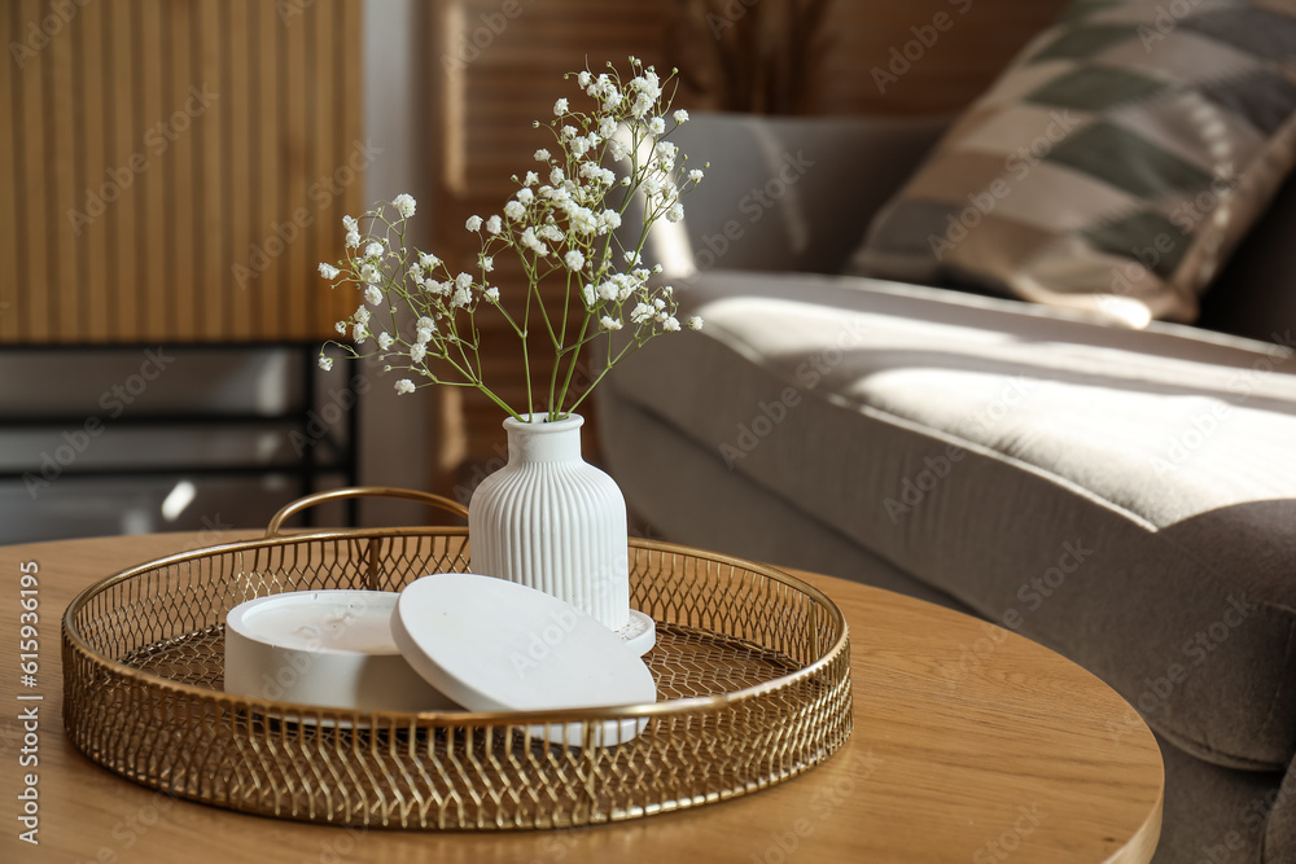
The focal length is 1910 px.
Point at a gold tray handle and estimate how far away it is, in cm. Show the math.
Pixel: (359, 494)
Opposite edges: (271, 517), (465, 507)
Span in the image = √((465 - 271)² + (517 - 507)²) = 194 px
Physical span ≈ 11.9 cm
Distance = focal length × physical span / span in the image = 1910 × 11.9 / 194 = 117.2 cm
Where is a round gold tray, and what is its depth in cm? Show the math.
Pixel: (445, 762)
Opposite edges: (69, 684), (846, 704)
Span in the image = √((846 - 69)² + (704 - 684)²) = 777 px
Physical span ≈ 35.9 cm
Distance = focal length × physical span / span in the image = 1910 × 35.9 / 777 = 88.2 cm
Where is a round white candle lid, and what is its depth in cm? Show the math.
Pixel: (513, 648)
Opposite edges: (394, 614), (656, 689)
Span in the image = √((656 - 394)² + (689 - 614)²) = 273 px
Physical span ≈ 12.9 cm
Distance = focal length × physical span / span in the image = 1910 × 12.9 / 273 = 90.3 cm
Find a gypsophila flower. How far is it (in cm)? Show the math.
Pixel: (542, 248)
Opposite edges: (322, 367), (687, 118)
Span in the image = √((687 - 322)² + (367 - 118)²) = 442 px
Physical span ≈ 23.5 cm
Distance = focal length × physical span / span in the image = 1910 × 23.5 / 442 = 101.5 cm
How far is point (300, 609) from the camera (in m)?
0.96
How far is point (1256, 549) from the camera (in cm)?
113.1
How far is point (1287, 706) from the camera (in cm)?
112.6
